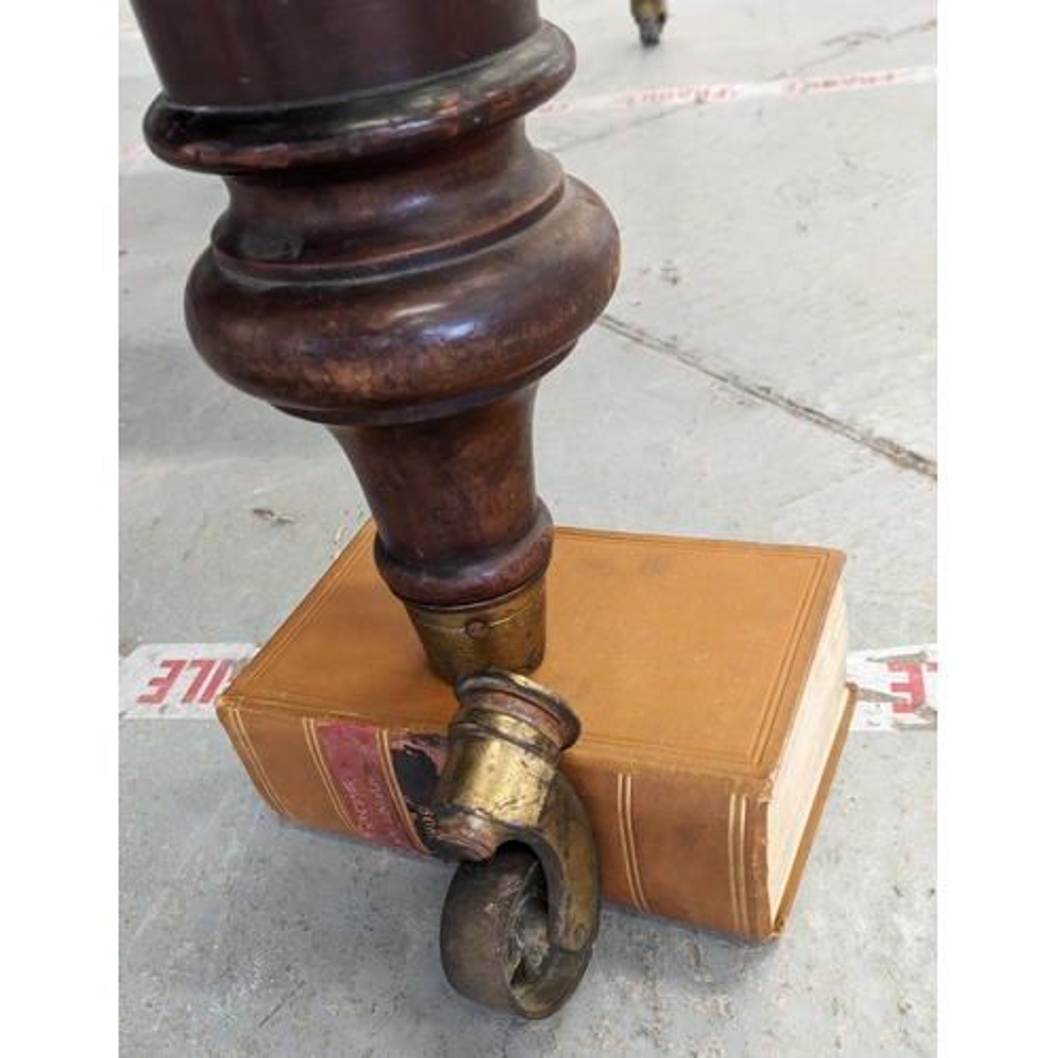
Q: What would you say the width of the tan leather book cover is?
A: 14.3cm
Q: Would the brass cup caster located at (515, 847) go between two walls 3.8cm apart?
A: no
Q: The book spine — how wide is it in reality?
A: 6.4cm
